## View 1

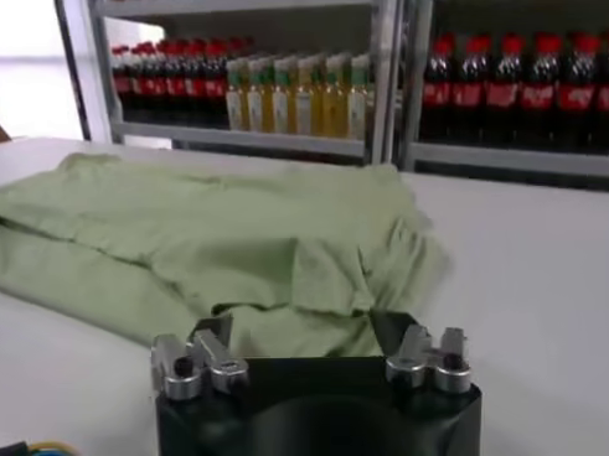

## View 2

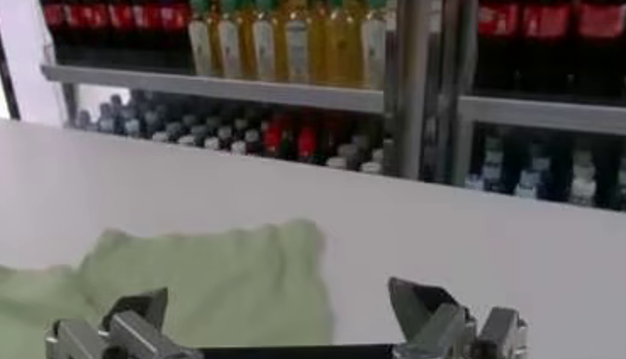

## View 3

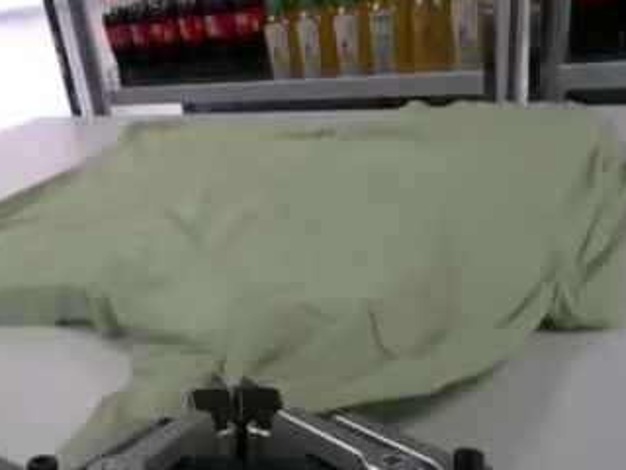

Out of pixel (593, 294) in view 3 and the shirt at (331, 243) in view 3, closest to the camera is pixel (593, 294) in view 3.
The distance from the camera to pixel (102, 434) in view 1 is 21.3 cm.
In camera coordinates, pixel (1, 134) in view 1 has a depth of 247.7 cm.
